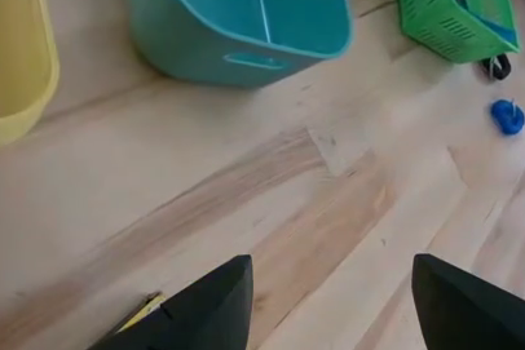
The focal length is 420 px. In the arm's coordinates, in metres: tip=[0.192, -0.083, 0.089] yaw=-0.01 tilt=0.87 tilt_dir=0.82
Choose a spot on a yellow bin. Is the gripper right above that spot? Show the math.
Yellow bin: at (8, 79)
Going straight down, the gripper lands at: (175, 284)
Gap right in the image ≈ -0.076 m
Gap up in the image ≈ 0.062 m
Image right, in the arm's axes = (cos(yaw), sin(yaw)) = (cos(-0.01), sin(-0.01)) = (1.000, -0.010)
Image up, in the arm's axes = (-sin(yaw), cos(yaw)) = (0.010, 1.000)
Move = gap right × image right + gap up × image up = -0.076 × (1.000, -0.010) + 0.062 × (0.010, 1.000) = (-0.075, 0.063) m
New position = tip + move = (0.192, -0.083) + (-0.075, 0.063) = (0.117, -0.020) m
Length of the move = √((-0.075)² + 0.063²) = 0.098 m
Lined up (within 0.02 m)? 0.098 ≥ 0.02, so no
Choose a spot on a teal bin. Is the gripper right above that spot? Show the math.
Teal bin: at (250, 12)
Going straight down, the gripper lands at: (175, 284)
Gap right in the image ≈ 0.034 m
Gap up in the image ≈ 0.162 m
Image right, in the arm's axes = (cos(yaw), sin(yaw)) = (cos(-0.01), sin(-0.01)) = (1.000, -0.010)
Image up, in the arm's axes = (-sin(yaw), cos(yaw)) = (0.010, 1.000)
Move = gap right × image right + gap up × image up = 0.034 × (1.000, -0.010) + 0.162 × (0.010, 1.000) = (0.036, 0.162) m
New position = tip + move = (0.192, -0.083) + (0.036, 0.162) = (0.228, 0.079) m
Length of the move = √(0.036² + 0.162²) = 0.166 m
Lined up (within 0.02 m)? 0.166 ≥ 0.02, so no
